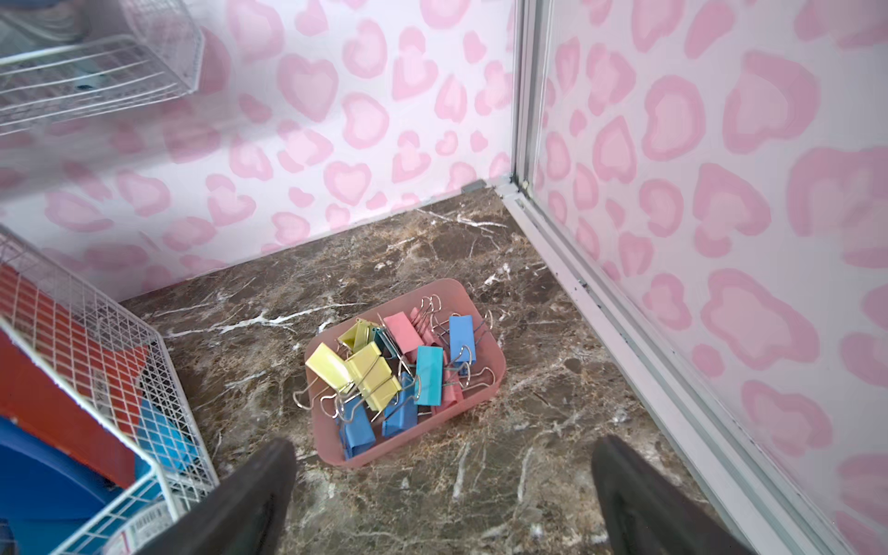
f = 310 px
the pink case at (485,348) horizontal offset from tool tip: Right: 1.7 inches.
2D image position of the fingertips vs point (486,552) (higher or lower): Higher.
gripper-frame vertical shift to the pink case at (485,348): Down: 4.4 inches.
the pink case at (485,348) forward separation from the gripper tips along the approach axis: 7.6 inches.
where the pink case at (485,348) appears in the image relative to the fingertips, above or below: Above.
